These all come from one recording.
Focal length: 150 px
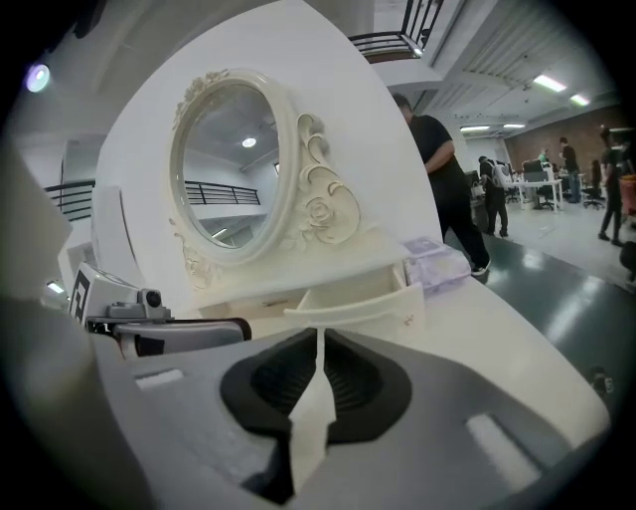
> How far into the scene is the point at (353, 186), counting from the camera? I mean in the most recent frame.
Roughly 31.2 cm.
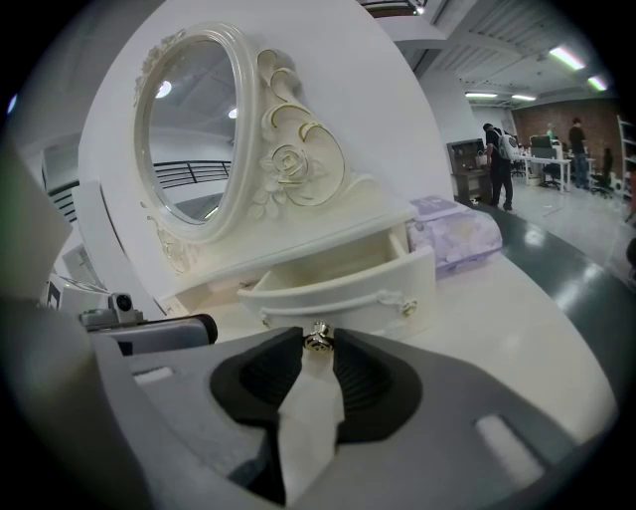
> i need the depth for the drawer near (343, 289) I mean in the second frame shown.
Roughly 10.5 cm.
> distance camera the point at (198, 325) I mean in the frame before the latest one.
Roughly 8.3 cm.
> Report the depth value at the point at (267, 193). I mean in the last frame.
Roughly 26.2 cm.
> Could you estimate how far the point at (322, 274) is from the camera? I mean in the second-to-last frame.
Roughly 23.2 cm.
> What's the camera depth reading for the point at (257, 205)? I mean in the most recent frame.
Roughly 27.7 cm.
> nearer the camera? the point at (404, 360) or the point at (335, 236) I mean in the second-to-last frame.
The point at (404, 360).
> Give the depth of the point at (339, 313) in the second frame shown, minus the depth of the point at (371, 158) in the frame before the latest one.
-18.5 cm.
